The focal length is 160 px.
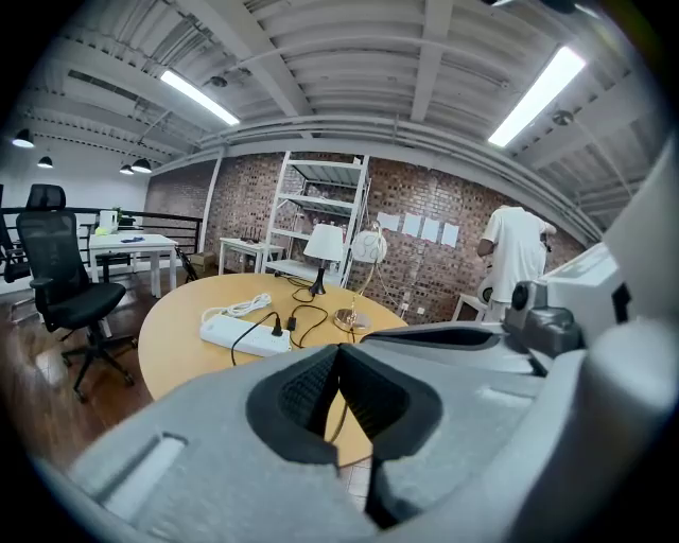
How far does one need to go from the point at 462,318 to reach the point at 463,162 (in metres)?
2.315

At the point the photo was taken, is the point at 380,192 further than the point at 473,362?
Yes

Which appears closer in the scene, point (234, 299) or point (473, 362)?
point (473, 362)

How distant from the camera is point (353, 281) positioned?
229.6 centimetres

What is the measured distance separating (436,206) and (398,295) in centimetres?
136.9

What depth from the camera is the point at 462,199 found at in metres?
1.840

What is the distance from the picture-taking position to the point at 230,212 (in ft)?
8.654

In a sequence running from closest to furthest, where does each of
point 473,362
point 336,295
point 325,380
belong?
point 473,362 < point 325,380 < point 336,295

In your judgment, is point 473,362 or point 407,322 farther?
point 407,322

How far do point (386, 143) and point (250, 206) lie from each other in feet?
8.063

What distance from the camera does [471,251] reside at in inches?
74.44

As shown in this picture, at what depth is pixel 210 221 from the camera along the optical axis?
2760 mm

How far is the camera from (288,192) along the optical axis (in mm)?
2384

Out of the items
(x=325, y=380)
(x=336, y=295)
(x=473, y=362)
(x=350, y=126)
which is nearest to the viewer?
(x=473, y=362)

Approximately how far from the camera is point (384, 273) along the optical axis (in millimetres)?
2190

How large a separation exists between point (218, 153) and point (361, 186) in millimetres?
3414

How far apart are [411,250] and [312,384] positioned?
7.442ft

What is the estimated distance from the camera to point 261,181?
96.43 inches

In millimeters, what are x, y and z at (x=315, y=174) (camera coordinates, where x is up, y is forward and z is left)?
(1271, 1972, 307)

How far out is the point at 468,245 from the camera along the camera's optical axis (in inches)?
74.48

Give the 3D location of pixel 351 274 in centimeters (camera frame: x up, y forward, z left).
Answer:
(-8.6, 228.9, -19.2)

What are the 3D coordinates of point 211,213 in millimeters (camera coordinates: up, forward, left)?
(1143, 2737, 2648)

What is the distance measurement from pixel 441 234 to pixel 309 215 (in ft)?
6.338
